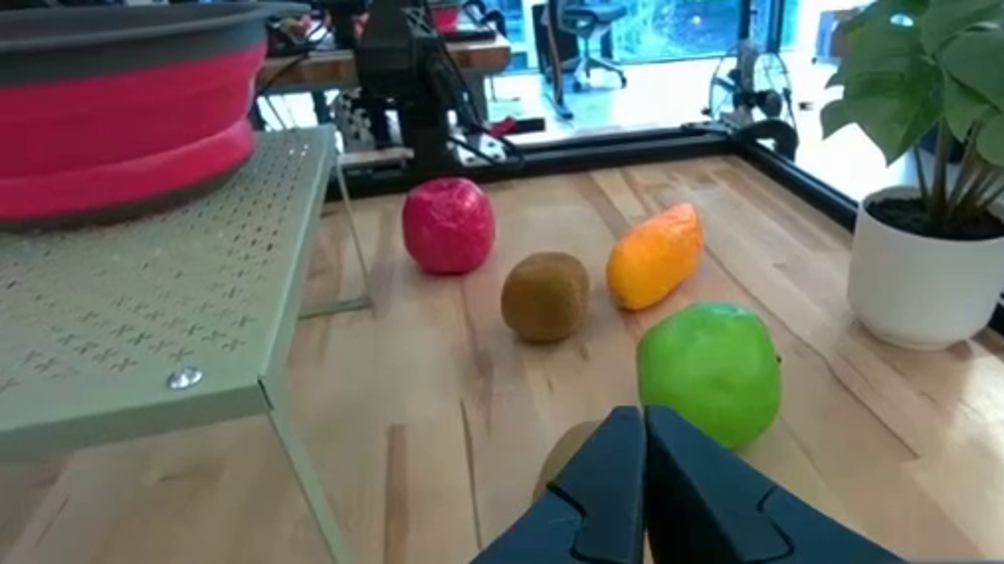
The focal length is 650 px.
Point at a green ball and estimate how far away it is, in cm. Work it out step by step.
Pixel: (707, 363)
Opposite edges: (638, 375), (779, 375)
Apparent size = 779 - 638 = 141 px
True size: about 6.9 cm
Depth = focal length * true size / apparent size = 650 * 6.9 / 141 = 31.8 cm
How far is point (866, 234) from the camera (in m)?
0.404
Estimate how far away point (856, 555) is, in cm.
6.1
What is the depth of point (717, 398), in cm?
30.8
